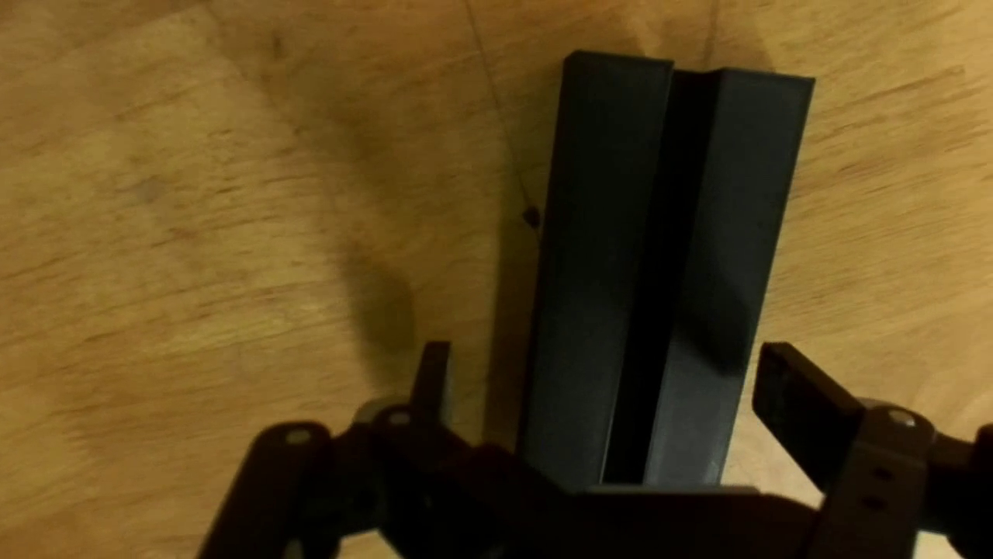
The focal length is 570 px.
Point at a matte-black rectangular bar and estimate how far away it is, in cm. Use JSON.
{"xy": [670, 187], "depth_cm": 15.6}
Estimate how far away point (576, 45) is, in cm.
15.4
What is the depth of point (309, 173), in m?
0.157
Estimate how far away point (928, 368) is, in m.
0.190
